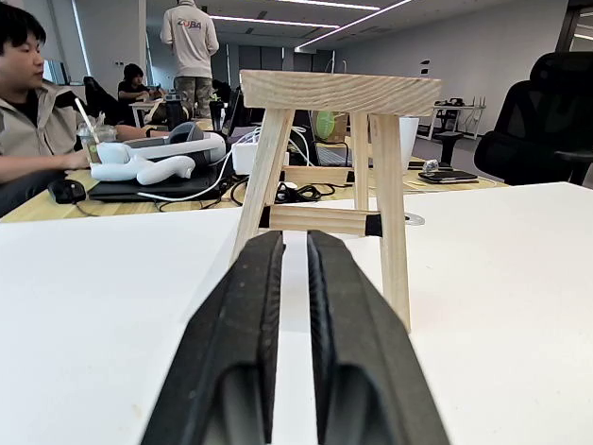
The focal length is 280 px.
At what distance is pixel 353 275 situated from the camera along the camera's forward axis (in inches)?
2.71

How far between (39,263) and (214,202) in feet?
0.978

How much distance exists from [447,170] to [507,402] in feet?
2.769

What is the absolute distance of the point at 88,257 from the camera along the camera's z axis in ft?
1.283

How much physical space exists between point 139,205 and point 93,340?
14.58 inches

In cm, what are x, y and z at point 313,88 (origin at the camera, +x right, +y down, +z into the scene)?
(1.2, -8.9, 19.4)

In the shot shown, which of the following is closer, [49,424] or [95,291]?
[49,424]

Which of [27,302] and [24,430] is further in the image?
[27,302]

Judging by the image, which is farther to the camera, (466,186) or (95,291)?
(466,186)

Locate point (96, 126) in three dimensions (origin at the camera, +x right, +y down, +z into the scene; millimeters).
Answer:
(-541, -260, 788)

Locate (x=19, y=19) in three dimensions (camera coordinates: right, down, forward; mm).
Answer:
(-812, -596, 821)

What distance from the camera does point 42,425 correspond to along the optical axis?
19.2 cm

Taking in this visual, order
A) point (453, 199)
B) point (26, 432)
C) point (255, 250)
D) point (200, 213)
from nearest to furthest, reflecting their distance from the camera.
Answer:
1. point (255, 250)
2. point (26, 432)
3. point (200, 213)
4. point (453, 199)

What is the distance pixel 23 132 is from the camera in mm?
865

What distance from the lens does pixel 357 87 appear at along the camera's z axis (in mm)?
190

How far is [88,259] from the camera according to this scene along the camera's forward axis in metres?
0.386

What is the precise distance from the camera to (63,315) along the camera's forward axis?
0.292m

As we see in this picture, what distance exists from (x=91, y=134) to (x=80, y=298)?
620mm

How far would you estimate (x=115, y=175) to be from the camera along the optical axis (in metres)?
0.615

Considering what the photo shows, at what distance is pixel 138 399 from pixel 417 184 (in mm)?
771

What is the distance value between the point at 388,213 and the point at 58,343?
31.6 cm

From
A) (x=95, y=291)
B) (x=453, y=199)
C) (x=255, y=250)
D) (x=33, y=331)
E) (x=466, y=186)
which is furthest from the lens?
(x=466, y=186)

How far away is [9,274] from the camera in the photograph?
1.147ft
